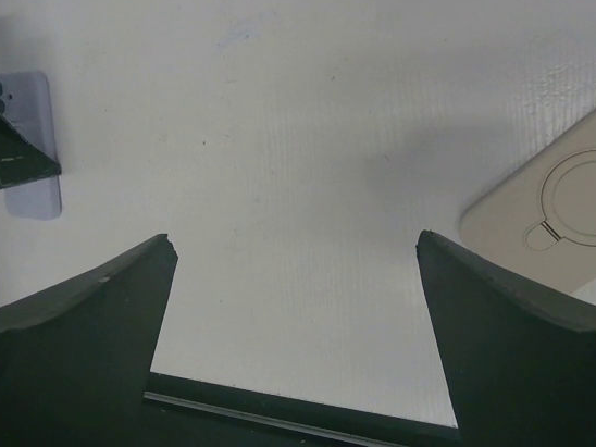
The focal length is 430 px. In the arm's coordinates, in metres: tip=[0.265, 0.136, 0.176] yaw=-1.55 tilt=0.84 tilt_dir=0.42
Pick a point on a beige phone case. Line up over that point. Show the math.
Beige phone case: pixel (567, 218)
Going straight down, the gripper lands at: (390, 188)
Error right in the image ≈ 0.107 m
Error up in the image ≈ -0.012 m
Image right, in the arm's axes = (cos(yaw), sin(yaw)) = (cos(-1.55), sin(-1.55)) = (0.021, -1.000)
Image up, in the arm's axes = (-sin(yaw), cos(yaw)) = (1.000, 0.021)
Move = error right × image right + error up × image up = 0.107 × (0.021, -1.000) + (-0.012) × (1.000, 0.021) = (-0.010, -0.107) m
New position = tip + move = (0.265, 0.136) + (-0.010, -0.107) = (0.255, 0.029) m
Distance to move = √((-0.010)² + (-0.107)²) = 0.107 m
Lined up before moving (within 0.02 m)? 0.107 ≥ 0.02, so no
